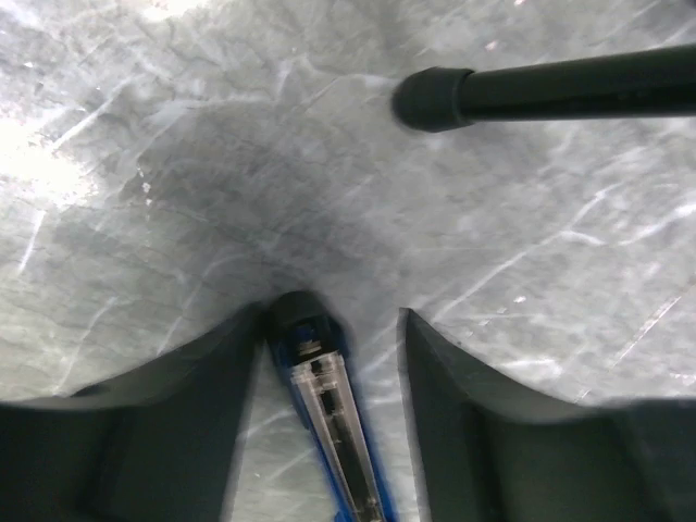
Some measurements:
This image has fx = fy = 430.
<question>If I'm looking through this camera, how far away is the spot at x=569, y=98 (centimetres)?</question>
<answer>About 9.7 centimetres.</answer>
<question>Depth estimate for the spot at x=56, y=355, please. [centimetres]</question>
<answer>About 13.5 centimetres.</answer>
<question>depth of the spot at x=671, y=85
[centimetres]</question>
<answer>About 8.1 centimetres.</answer>
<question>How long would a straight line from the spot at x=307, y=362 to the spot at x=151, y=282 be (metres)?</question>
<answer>About 0.056 metres.</answer>
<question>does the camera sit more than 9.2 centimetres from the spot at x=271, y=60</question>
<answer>Yes.</answer>
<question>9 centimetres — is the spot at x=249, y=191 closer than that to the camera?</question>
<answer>No.</answer>
